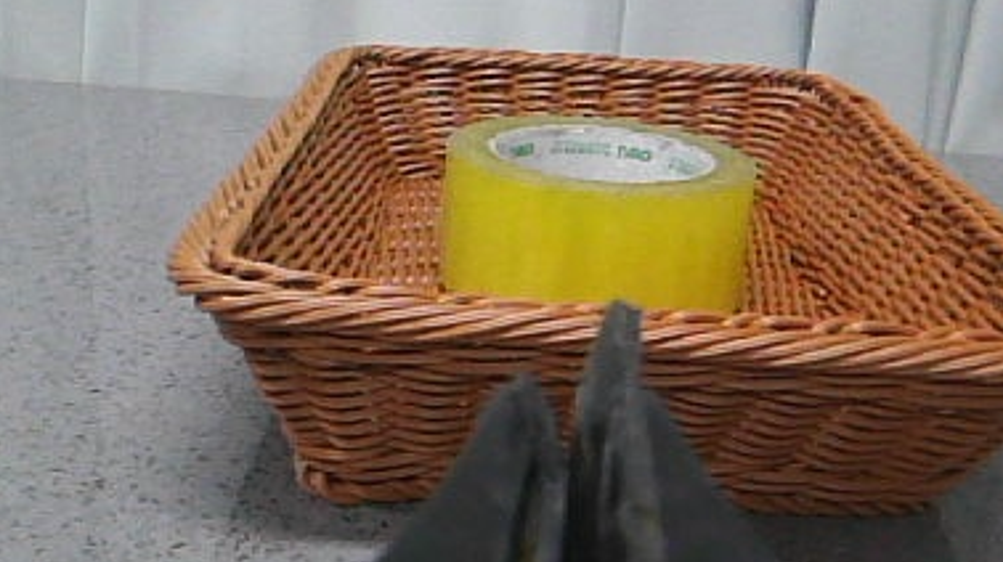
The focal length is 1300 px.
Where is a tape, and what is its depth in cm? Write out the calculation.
Pixel: (563, 205)
Opposite edges: (445, 200), (749, 222)
Apparent size = sqrt((749 - 445)^2 + (222 - 200)^2) = 305 px
Physical size: about 10.4 cm
Distance from the camera = focal length * physical size / apparent size = 1300 * 10.4 / 305 = 44.3 cm
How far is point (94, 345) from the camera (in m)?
0.42
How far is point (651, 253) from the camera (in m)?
0.41
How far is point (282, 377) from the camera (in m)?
0.32
